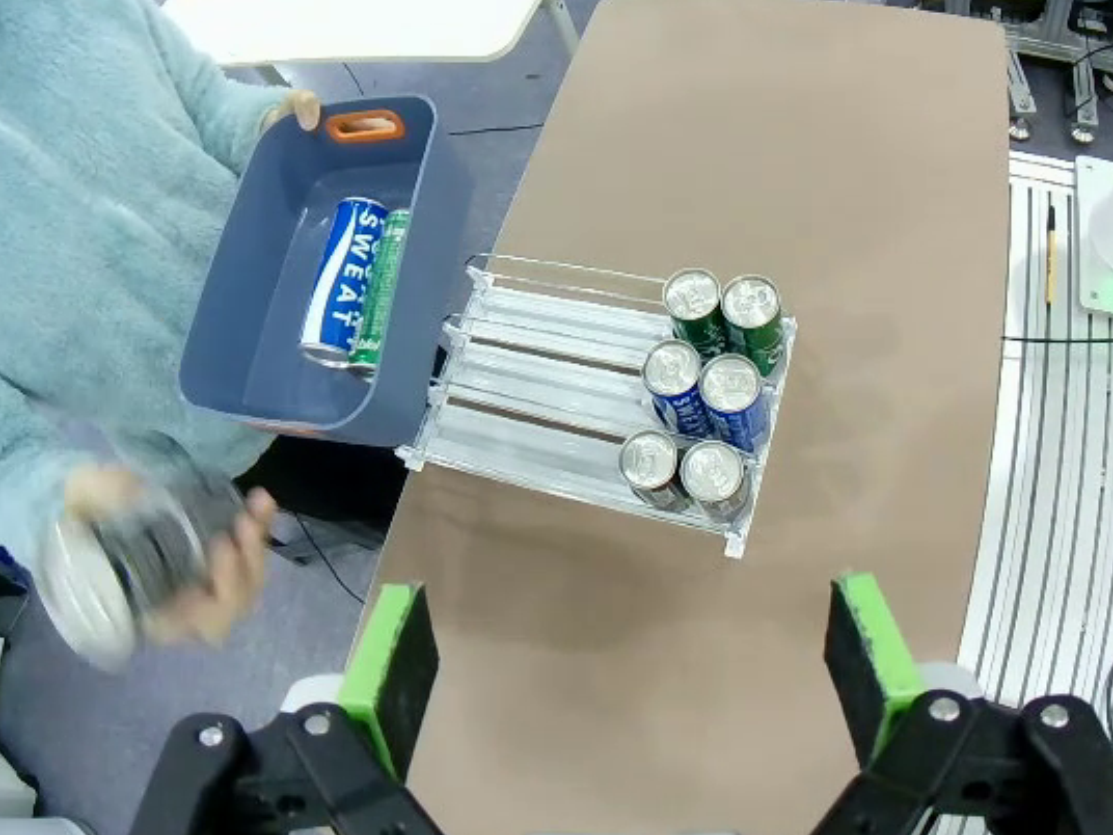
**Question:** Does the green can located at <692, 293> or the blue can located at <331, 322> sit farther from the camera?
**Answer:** the green can

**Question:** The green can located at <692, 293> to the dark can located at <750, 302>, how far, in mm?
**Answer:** 52 mm

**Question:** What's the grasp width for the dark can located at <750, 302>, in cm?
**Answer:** 4.5 cm

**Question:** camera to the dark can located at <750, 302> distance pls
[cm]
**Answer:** 63.7 cm

